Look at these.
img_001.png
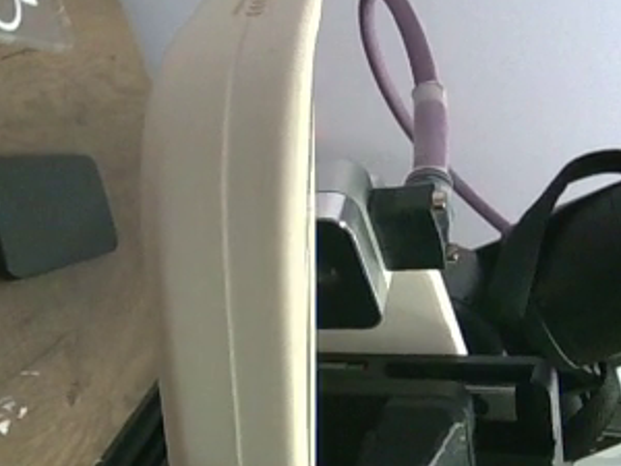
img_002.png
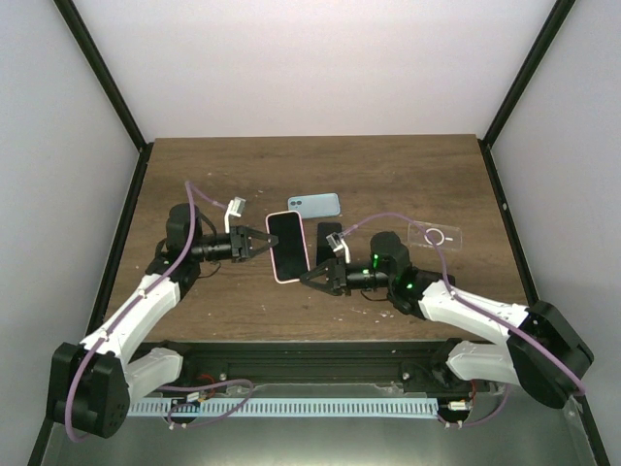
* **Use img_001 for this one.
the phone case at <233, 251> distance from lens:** 63 millimetres
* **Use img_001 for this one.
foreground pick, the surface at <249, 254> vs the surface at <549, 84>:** The surface at <249, 254>
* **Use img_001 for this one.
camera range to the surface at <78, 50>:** 610 millimetres
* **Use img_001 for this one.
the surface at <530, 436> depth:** 221 millimetres
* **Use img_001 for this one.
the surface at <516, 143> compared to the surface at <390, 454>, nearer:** The surface at <390, 454>
